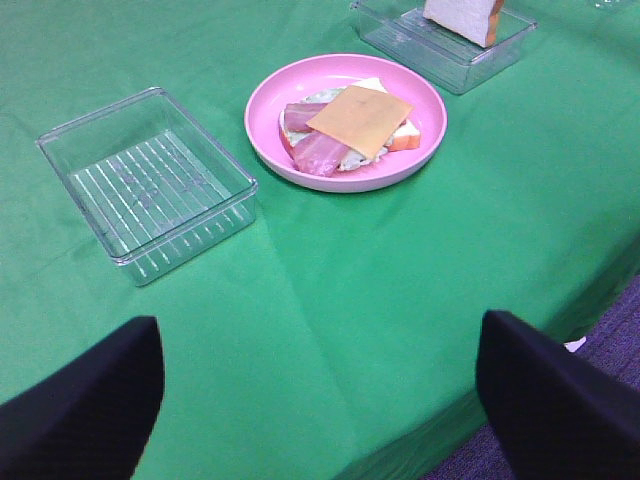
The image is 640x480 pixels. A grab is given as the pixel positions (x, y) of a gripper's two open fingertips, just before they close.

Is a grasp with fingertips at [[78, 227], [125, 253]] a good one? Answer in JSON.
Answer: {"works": false, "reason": "finger_hits_object"}

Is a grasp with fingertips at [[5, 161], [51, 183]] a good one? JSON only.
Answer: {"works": false, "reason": "finger_hits_object"}

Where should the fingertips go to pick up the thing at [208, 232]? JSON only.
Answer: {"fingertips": [[67, 228], [107, 208]]}

